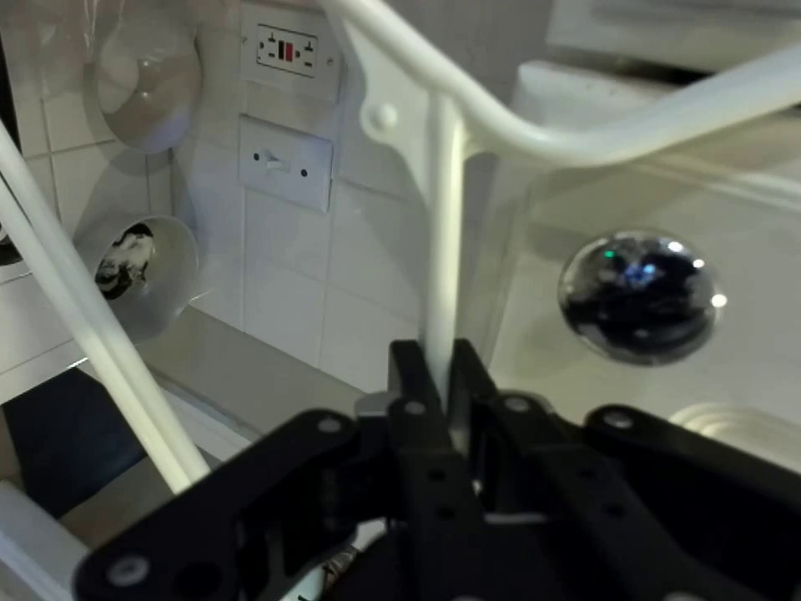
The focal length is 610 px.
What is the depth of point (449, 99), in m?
0.141
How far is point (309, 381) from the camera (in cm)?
70.8
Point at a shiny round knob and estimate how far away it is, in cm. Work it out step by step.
Position in the image: (642, 301)
Edge pixels: (584, 246), (696, 348)
Size in the image = sqrt((696 - 584)^2 + (348 - 246)^2) = 151 px
True size: about 3.1 cm
Distance = focal length * true size / size in the image = 610 * 3.1 / 151 = 12.5 cm
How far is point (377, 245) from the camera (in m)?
0.574
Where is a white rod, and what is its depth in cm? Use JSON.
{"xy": [445, 119], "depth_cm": 14.2}
